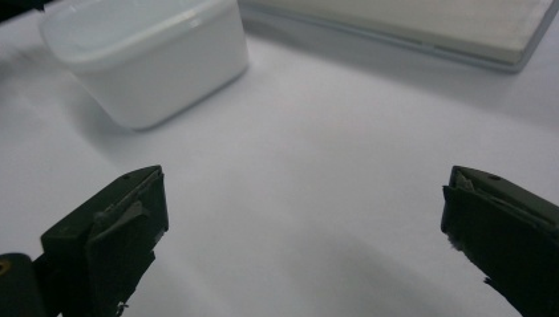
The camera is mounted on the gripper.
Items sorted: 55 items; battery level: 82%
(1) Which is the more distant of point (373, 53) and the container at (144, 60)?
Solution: Point (373, 53), it's more distant.
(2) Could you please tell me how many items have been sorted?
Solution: 55 items have been sorted.
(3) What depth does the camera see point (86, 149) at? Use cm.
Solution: I'd estimate 20.4 cm.
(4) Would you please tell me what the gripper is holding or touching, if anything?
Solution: The gripper doesn't appear to be holding anything, as the space between its jaws is empty.
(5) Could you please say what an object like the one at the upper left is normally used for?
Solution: It is normally used for holding or storing things.
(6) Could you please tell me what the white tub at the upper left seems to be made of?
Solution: Probably plastic
